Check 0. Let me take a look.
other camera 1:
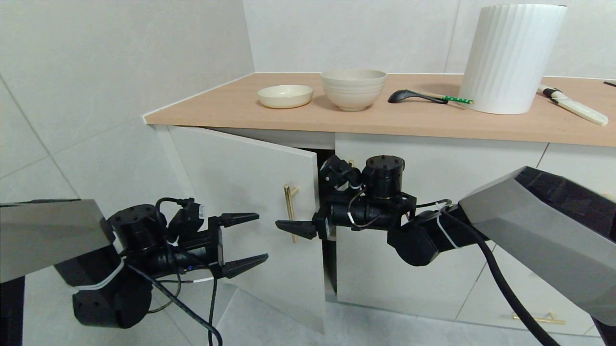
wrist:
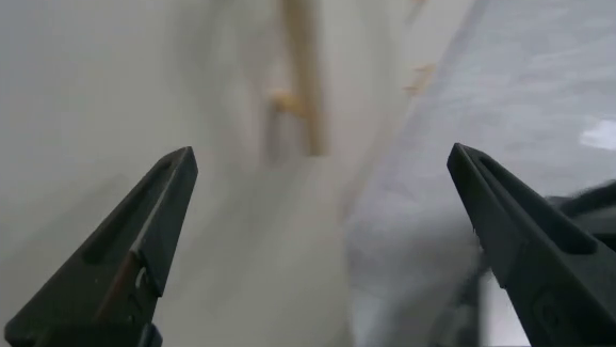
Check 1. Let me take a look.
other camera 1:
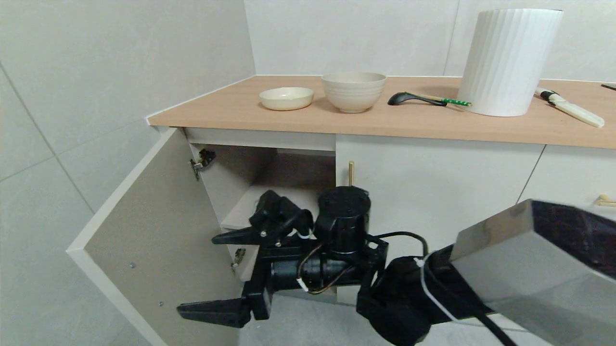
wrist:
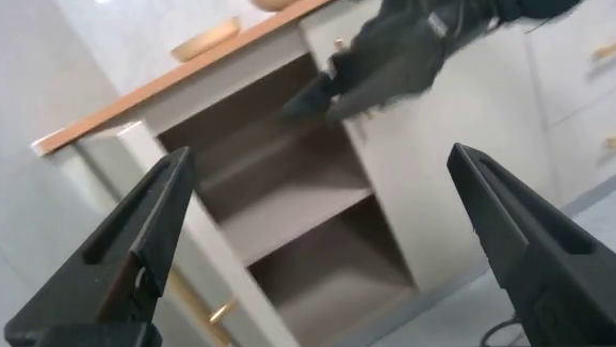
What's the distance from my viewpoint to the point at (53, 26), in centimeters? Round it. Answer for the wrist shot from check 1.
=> 74 cm, roughly.
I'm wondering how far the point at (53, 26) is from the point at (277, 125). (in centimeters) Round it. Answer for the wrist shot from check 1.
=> Estimated: 62 cm.
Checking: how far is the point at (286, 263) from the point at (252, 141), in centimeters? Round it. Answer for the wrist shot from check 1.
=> I'd say 39 cm.
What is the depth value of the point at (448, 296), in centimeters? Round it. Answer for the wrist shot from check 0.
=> Estimated at 71 cm.
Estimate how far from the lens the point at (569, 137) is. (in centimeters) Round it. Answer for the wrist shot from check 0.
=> It's 99 cm away.
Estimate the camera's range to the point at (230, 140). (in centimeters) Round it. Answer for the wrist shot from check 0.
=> Roughly 34 cm.
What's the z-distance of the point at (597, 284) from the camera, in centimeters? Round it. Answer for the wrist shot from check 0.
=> Close to 7 cm.
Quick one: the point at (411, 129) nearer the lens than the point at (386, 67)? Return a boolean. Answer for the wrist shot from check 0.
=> False
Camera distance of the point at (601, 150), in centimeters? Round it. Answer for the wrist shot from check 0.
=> 94 cm, roughly.
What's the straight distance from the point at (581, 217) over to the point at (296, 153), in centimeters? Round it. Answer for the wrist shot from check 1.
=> Estimated: 81 cm.
